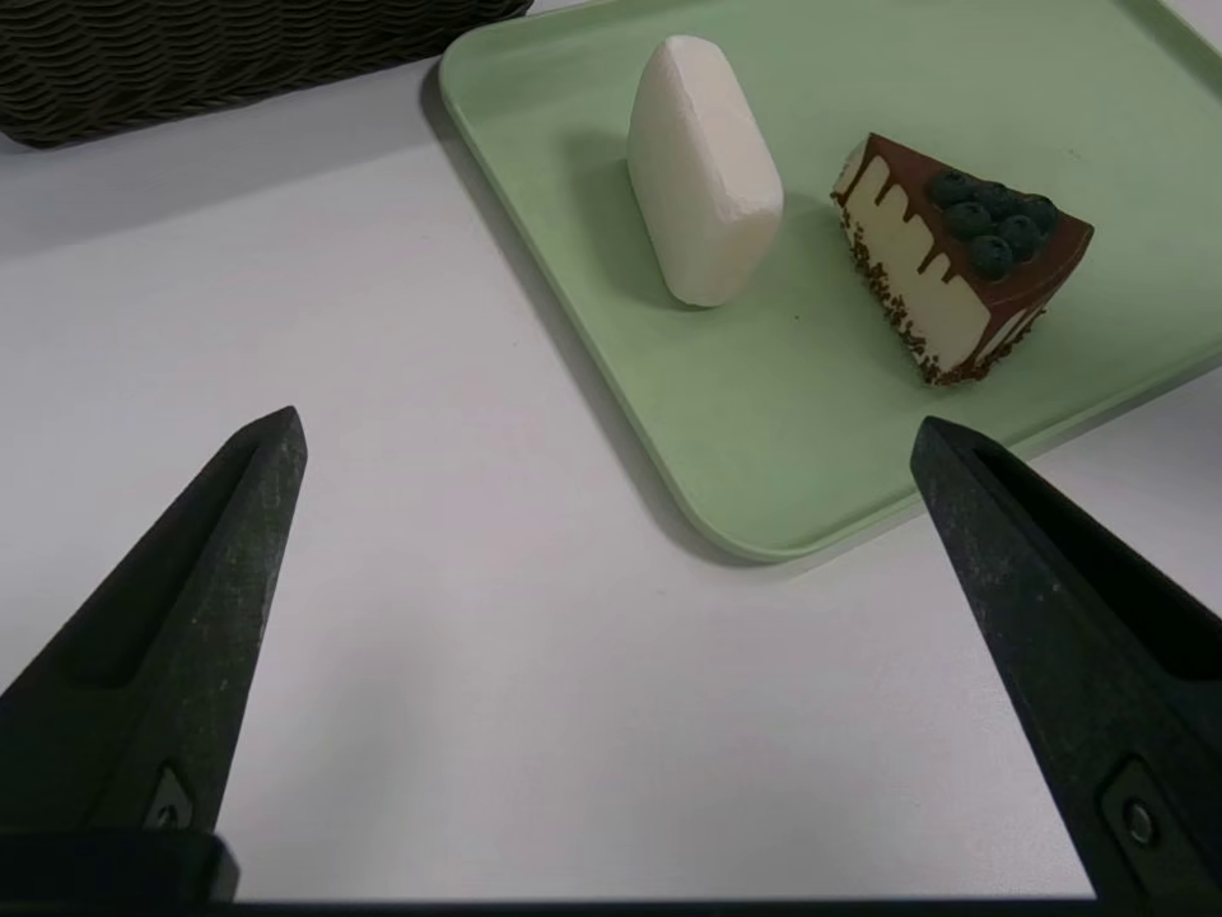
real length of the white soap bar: 0.092 metres.
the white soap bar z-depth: 0.276 metres.
